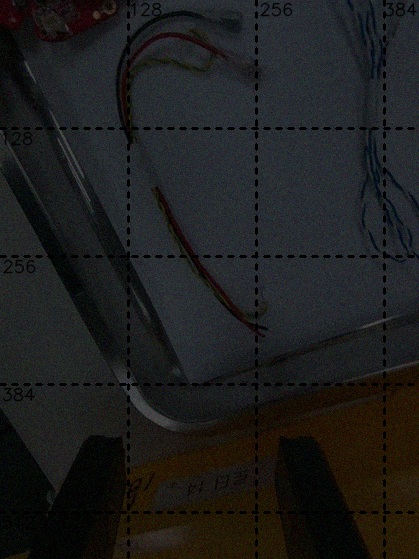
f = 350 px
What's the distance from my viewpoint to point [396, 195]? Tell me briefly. From the lens, point [396, 195] is about 164 millimetres away.
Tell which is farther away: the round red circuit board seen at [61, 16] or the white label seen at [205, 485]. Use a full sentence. Comparing how far the round red circuit board seen at [61, 16] and the white label seen at [205, 485] are from the camera, the farther is the white label.
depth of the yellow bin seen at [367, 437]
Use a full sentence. In this image, the depth of the yellow bin seen at [367, 437] is roughly 166 millimetres.
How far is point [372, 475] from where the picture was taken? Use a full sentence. The estimated depth of point [372, 475] from the camera is 142 millimetres.
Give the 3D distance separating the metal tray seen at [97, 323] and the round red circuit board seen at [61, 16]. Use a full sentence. A string stretched from the metal tray seen at [97, 323] to the round red circuit board seen at [61, 16] would measure 147 millimetres.
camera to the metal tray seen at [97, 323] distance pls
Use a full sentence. The depth of the metal tray seen at [97, 323] is 179 millimetres.
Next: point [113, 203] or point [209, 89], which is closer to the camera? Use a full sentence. Checking point [113, 203] against point [209, 89], the one with less depth is point [209, 89].
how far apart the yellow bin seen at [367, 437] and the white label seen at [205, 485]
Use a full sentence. Measured point to point, the yellow bin seen at [367, 437] and the white label seen at [205, 485] are 90 millimetres apart.
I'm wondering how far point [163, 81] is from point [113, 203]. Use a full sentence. The vector from point [113, 203] to point [163, 81] has a length of 66 millimetres.
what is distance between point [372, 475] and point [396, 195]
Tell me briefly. distance from point [372, 475] to point [396, 195] is roughly 126 millimetres
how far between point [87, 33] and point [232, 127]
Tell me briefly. Between point [87, 33] and point [232, 127], the distance is 84 millimetres.
